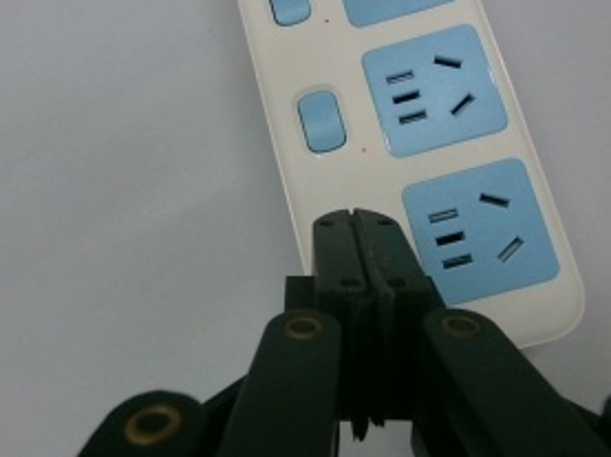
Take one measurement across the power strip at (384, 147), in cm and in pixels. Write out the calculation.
True span ≈ 6.9 cm
Opposite edges: (282, 175), (519, 111)
Apparent span = √((519 - 282)² + (175 - 111)²) = 245 px
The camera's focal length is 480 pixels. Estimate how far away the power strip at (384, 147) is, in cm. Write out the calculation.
Distance = focal length · true span / apparent span = 480 · 6.9 / 245 = 13.5 cm
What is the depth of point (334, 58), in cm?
14.3
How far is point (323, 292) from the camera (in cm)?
7.8
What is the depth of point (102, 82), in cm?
18.4
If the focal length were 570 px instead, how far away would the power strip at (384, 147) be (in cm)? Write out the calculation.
Distance = focal length · true span / apparent span = 570 · 6.9 / 245 = 16.1 cm
